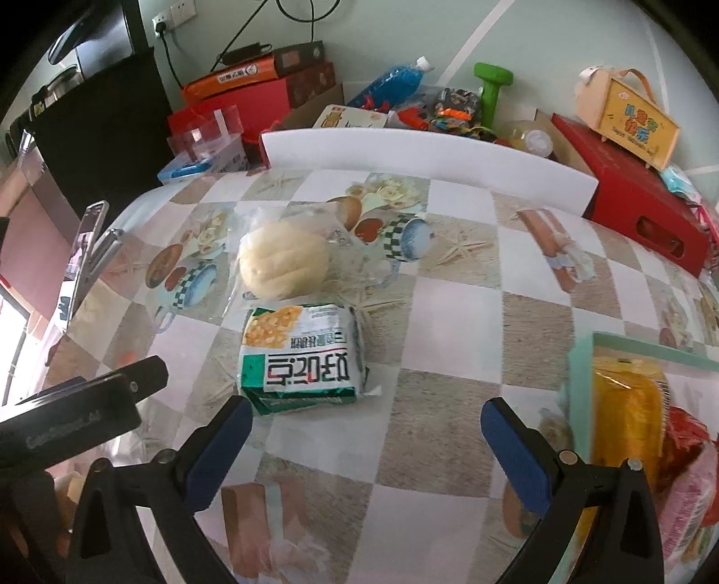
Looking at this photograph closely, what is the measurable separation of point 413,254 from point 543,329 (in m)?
0.11

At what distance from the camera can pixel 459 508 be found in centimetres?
11.1

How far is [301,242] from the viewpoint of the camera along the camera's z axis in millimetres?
150

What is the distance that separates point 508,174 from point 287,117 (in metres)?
0.31

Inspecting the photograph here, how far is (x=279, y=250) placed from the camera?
14.7 cm

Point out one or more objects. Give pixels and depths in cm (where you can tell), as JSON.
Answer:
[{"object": "clear bag", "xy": [283, 263]}, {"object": "white foam board", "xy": [427, 157], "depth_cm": 25.7}, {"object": "yellow packet", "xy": [629, 418]}, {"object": "green dumbbell", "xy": [492, 86]}, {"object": "mint-green tray", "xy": [580, 360], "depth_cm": 12.7}, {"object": "green-and-white snack packet", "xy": [304, 357], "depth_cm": 13.3}]

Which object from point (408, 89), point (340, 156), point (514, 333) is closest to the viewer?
point (514, 333)

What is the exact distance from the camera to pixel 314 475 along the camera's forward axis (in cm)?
12.6

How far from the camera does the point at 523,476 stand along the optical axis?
0.07 metres

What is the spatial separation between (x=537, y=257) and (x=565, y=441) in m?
0.14

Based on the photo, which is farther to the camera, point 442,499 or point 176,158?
point 176,158

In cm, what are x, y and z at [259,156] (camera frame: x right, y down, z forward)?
(-19.6, -29.9, 42.5)

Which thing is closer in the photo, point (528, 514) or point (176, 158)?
point (528, 514)

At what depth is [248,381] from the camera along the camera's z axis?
12.6cm

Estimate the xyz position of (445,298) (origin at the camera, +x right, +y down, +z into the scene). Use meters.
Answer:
(0.053, -0.012, 0.176)

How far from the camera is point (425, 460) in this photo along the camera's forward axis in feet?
0.42

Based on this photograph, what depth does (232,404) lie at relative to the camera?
93 mm

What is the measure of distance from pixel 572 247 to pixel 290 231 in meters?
0.23
